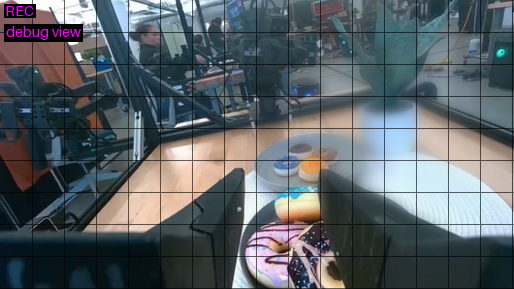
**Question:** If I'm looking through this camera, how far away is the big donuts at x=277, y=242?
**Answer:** 0.278 metres

